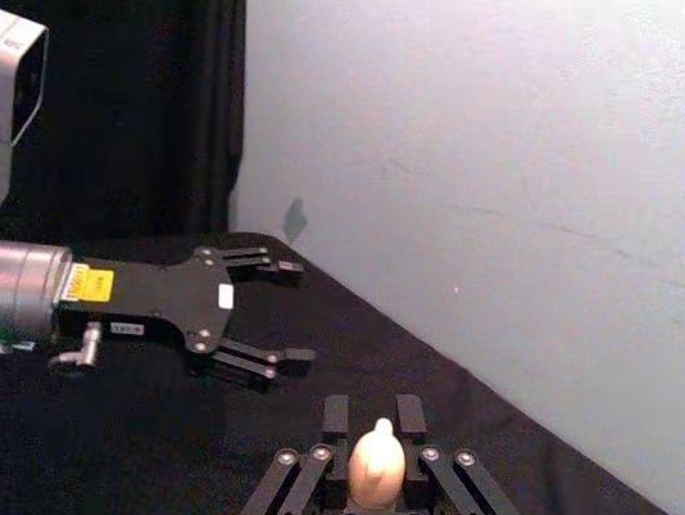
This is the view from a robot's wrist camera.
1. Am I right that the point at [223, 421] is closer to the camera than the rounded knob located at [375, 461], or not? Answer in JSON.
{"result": false}
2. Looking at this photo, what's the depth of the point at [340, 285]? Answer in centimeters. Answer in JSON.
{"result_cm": 69.8}
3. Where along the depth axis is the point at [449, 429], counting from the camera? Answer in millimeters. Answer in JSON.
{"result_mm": 437}
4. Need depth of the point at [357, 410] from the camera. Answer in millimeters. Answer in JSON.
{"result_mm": 447}
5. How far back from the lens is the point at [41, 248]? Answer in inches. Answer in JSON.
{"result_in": 11.4}
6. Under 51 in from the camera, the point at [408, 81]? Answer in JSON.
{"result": true}
